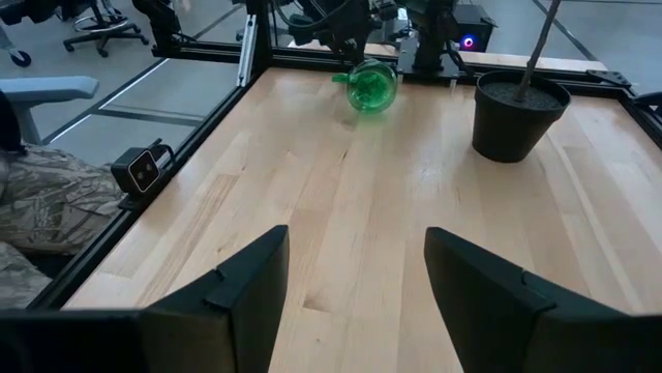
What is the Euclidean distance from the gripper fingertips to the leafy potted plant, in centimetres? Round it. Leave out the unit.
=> 44
